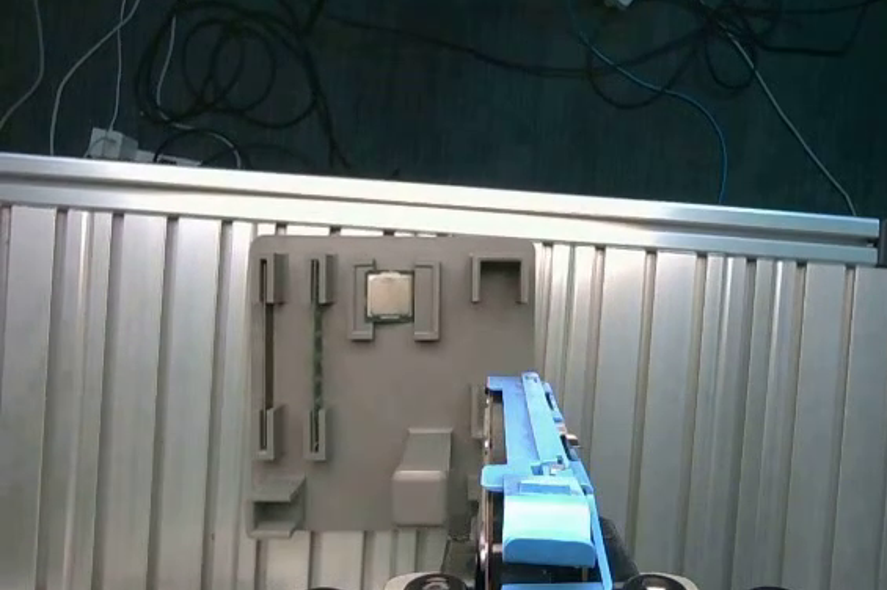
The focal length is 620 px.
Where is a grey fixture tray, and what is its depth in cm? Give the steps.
Location: (382, 333)
Edges: (390, 525), (392, 237)
Size in the image = sqrt((392 - 390)^2 + (525 - 237)^2) = 288 px
True size ≈ 21.2 cm
Distance from the camera = focal length * true size / size in the image = 620 * 21.2 / 288 = 45.6 cm
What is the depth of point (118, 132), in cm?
123.3
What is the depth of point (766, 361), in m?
0.473
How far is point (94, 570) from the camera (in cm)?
45.3
